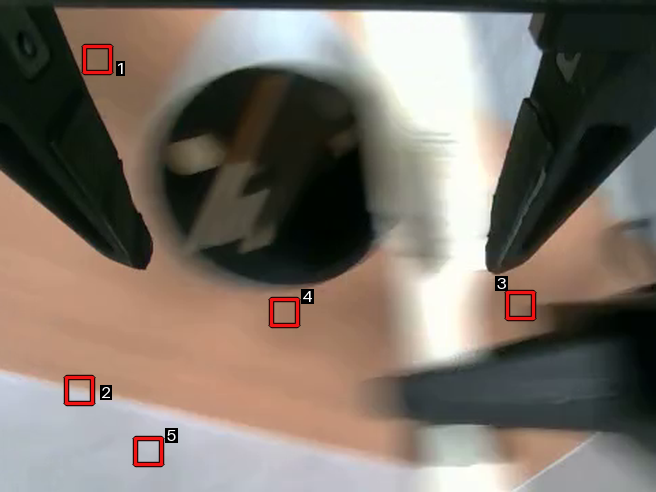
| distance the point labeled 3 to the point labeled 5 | 0.57 meters |
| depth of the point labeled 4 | 0.62 meters |
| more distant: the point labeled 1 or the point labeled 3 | The point labeled 3 |
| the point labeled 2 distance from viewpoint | 0.61 meters |
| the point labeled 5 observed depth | 0.60 meters |
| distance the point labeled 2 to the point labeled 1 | 0.43 meters |
